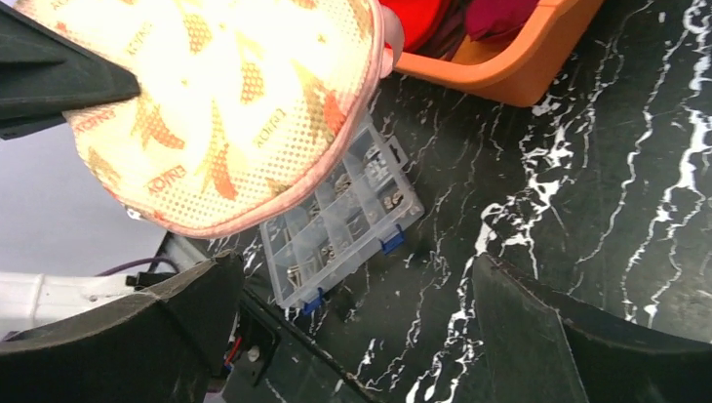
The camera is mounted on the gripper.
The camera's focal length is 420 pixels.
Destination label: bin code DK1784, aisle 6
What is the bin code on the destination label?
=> DK1784
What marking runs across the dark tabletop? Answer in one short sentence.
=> It has white marble-like veins.
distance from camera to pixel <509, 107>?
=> 0.415 metres
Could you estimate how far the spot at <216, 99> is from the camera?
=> 0.221 metres
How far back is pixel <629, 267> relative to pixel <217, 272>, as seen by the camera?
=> 0.175 metres
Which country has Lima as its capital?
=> Peru
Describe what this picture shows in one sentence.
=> A black gripper at the upper left holds a patterned fabric item above a dark veined surface with a clear compartment box and an orange bin, while two dark fingers show at the bottom.
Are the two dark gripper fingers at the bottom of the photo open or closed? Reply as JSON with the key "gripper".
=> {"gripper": "open"}
